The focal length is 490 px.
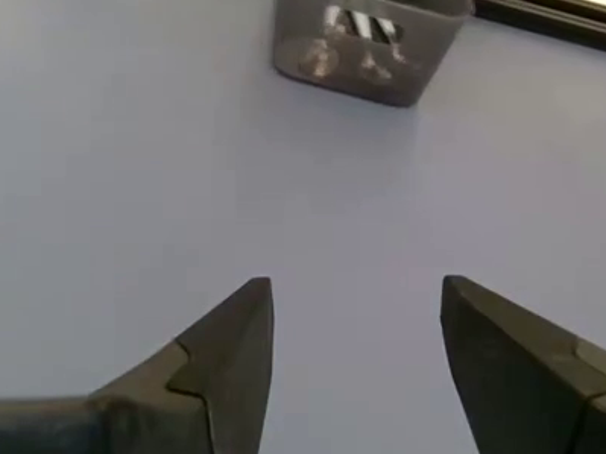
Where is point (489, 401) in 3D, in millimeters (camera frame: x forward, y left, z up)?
(84, -32, -29)

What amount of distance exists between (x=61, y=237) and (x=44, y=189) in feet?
0.12

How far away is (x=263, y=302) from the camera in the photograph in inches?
3.60

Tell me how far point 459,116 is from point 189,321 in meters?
0.27

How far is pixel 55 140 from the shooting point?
0.994 feet

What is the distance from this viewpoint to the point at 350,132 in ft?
1.18

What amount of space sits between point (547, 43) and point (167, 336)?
48.0cm

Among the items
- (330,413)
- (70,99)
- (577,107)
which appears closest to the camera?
(330,413)

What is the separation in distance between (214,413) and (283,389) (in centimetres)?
18.0

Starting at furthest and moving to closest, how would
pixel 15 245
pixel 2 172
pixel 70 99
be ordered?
pixel 70 99
pixel 2 172
pixel 15 245

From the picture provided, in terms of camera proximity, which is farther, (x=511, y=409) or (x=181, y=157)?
(x=181, y=157)

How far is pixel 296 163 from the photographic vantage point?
1.081ft

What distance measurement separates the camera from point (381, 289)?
0.918 feet

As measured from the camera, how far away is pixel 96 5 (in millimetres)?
399

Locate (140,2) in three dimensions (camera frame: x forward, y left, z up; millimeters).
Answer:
(415, 137, 189)

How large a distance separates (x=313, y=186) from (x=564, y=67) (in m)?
0.32

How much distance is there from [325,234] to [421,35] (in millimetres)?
152

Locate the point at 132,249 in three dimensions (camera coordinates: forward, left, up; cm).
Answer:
(26.6, 9.1, -1.2)

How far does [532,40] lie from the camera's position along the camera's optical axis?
0.50m

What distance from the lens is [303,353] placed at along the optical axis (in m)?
0.25

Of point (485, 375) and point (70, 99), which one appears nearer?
point (485, 375)

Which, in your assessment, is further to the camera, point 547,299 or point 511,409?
point 547,299

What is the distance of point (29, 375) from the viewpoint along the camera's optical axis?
21.8cm
